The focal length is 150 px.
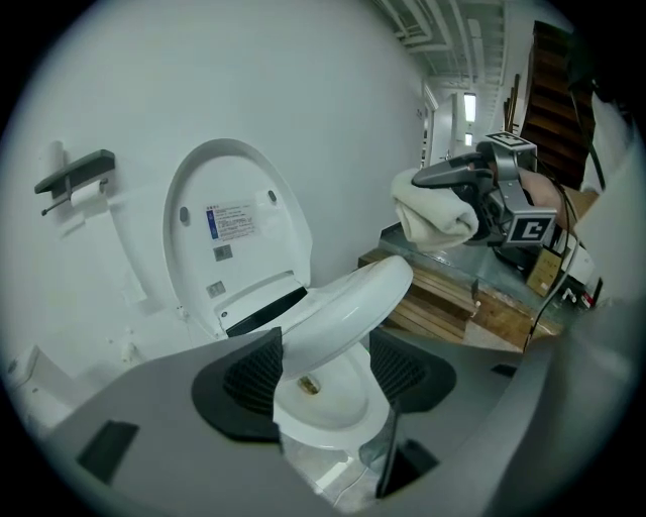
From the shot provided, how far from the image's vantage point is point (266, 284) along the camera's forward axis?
51.1 cm

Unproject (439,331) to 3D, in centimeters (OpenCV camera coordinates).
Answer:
(74.3, 47.7, 77.9)

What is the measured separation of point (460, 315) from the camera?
820 millimetres

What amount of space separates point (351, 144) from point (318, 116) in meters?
0.290

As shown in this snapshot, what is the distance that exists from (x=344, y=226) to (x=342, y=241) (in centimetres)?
11.3

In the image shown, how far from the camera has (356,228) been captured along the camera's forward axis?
1163mm

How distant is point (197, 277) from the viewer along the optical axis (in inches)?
13.51

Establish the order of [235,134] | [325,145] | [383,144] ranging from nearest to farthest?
[235,134]
[325,145]
[383,144]

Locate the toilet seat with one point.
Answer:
[352, 297]

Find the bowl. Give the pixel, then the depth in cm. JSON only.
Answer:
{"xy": [323, 398], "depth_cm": 48.1}

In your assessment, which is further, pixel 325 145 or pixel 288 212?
pixel 325 145

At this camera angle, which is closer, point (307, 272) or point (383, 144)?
point (307, 272)

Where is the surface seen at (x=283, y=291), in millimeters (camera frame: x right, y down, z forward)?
(-142, 119, 519)

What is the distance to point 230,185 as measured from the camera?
37.3 centimetres

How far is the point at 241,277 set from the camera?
0.440 meters

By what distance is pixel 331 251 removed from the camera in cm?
105.5

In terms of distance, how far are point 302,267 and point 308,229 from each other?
150 mm

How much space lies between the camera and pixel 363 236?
4.215ft

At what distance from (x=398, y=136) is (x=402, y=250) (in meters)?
1.086
